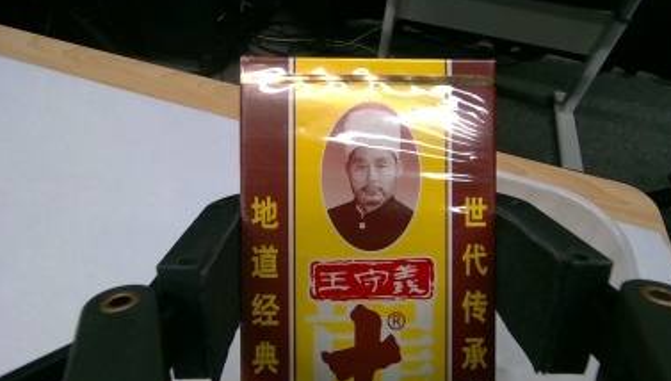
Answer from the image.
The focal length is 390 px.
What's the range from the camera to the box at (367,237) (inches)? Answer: 3.4 in.
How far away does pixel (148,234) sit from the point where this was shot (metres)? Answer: 0.249 m.
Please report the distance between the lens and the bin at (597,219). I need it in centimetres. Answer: 16.4 cm.
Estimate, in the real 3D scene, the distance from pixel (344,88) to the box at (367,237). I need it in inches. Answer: 1.3 in.
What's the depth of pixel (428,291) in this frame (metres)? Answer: 0.087 m.
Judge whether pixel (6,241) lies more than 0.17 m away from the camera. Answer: Yes.
